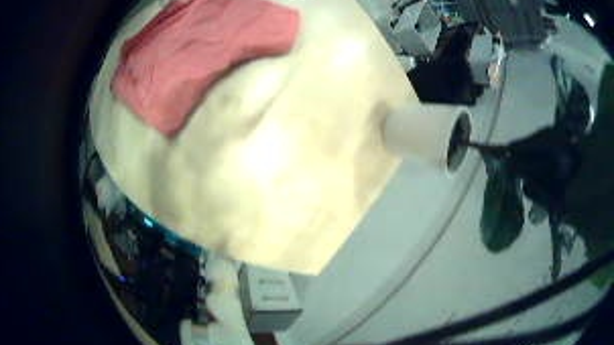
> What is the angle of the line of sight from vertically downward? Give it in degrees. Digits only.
26
